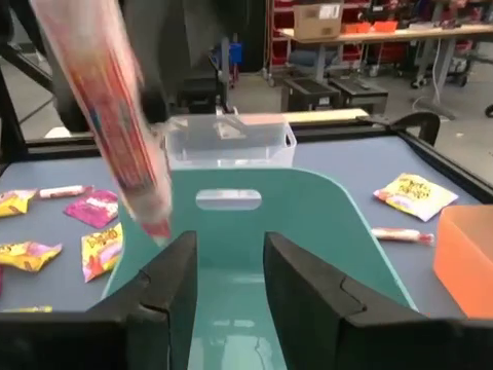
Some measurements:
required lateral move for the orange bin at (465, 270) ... right
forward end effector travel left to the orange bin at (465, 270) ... 14.5 cm
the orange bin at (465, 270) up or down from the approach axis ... down
